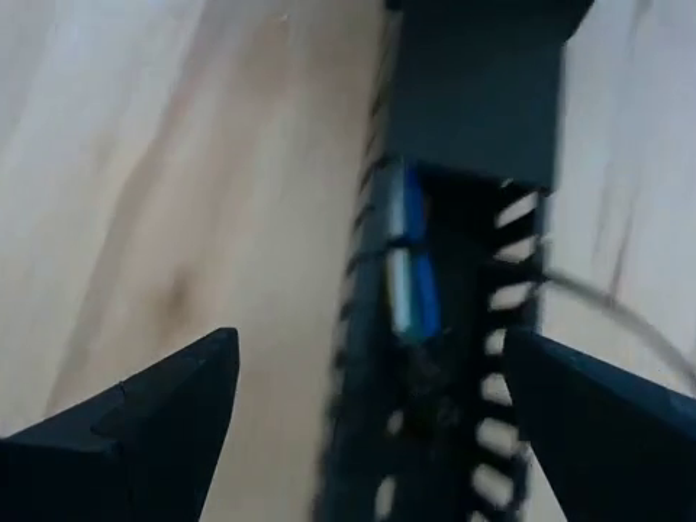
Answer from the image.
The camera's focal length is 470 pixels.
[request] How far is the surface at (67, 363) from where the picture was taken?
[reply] approximately 145 mm
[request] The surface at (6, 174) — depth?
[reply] approximately 153 mm
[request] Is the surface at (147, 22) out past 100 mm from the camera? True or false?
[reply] true
